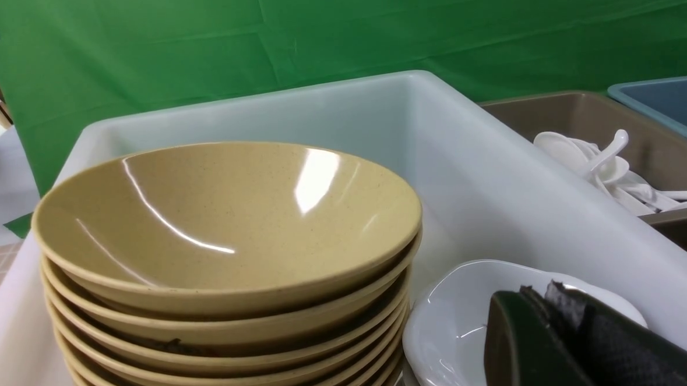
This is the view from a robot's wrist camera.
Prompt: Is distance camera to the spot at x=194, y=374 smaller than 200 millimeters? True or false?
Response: False

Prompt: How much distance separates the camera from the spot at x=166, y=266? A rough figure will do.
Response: About 366 millimeters

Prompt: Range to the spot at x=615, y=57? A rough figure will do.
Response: About 714 millimeters

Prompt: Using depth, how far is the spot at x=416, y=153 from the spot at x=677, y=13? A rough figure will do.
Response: About 401 millimeters

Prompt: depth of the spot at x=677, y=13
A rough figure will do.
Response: About 697 millimeters

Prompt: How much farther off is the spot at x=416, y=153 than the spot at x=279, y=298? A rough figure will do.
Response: About 402 millimeters

